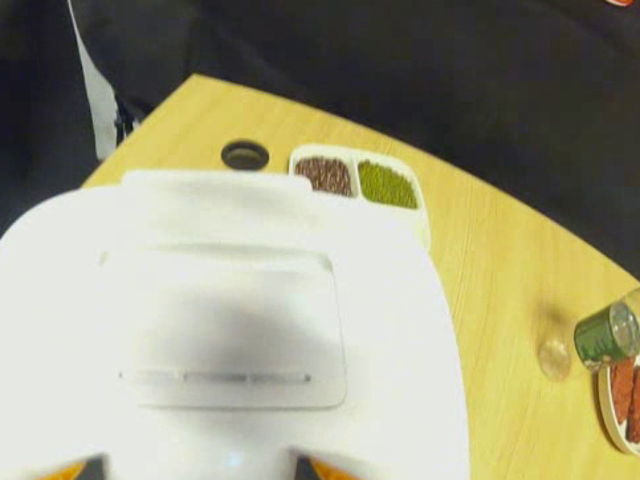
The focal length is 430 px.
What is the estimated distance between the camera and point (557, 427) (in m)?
0.358

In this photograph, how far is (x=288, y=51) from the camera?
0.599 metres

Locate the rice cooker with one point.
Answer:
(208, 381)

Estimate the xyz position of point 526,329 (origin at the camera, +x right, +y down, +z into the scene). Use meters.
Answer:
(0.235, 0.097, 0.422)

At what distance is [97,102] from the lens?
885 mm

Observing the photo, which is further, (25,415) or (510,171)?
(510,171)

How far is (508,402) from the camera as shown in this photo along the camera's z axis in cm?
36.0

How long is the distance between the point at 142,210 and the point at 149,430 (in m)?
0.125

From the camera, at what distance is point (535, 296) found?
1.502 feet

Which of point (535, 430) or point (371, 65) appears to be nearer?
point (535, 430)

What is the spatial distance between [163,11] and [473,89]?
21.17 inches

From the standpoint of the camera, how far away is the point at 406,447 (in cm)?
16.5

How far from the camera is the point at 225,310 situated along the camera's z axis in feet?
0.598

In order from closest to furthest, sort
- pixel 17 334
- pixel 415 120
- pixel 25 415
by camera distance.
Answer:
pixel 25 415
pixel 17 334
pixel 415 120

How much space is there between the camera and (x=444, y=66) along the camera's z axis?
505mm

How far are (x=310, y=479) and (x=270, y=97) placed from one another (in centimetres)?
55.2

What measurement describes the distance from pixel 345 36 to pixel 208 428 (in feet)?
1.870

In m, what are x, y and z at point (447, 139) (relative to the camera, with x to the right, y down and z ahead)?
(0.193, -0.170, 0.595)
